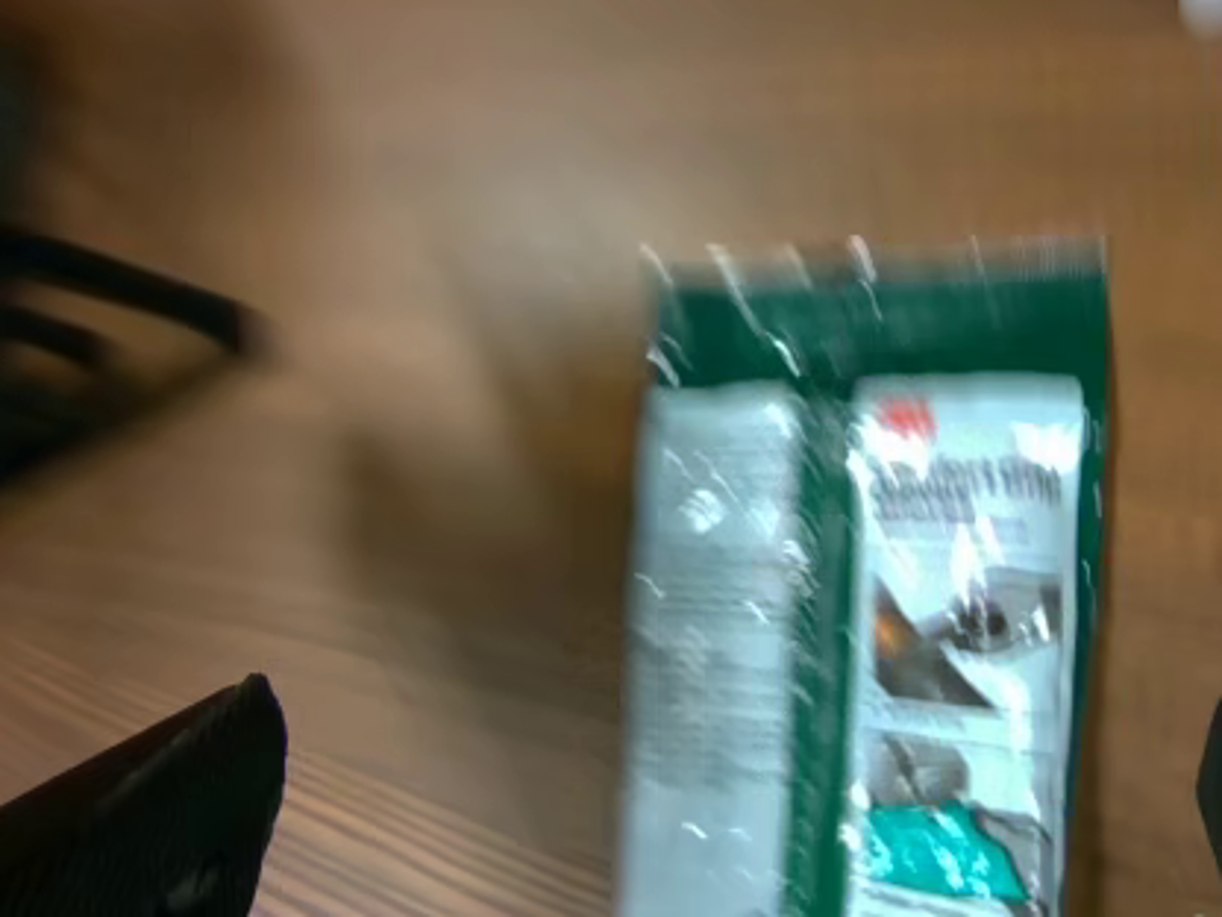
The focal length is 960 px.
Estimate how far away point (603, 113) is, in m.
0.350
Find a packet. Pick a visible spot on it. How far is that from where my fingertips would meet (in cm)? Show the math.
Where the fingertips would meet: at (740, 735), depth ≈ 9.5 cm
Packet: at (873, 462), depth ≈ 27.1 cm
Forward = object depth - fingertip depth = 27.1 - 9.5 = 17.6 cm
Right of the fingertips ≈ 3.7 cm
Down from the fingertips ≈ -1.3 cm
Distance = √(forward² + right² + down²) = √(17.6² + 3.7² + (-1.3)²) = 18.0 cm
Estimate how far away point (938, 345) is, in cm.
27.8
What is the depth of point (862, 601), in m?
0.265
